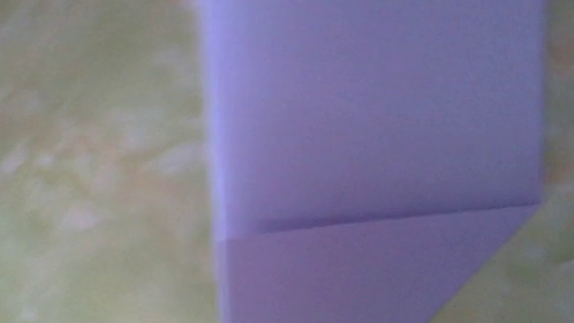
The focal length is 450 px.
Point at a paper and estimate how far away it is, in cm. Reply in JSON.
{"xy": [376, 79], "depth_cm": 14.5}
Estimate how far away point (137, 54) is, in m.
0.167
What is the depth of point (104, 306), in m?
0.168
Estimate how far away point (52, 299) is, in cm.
17.4
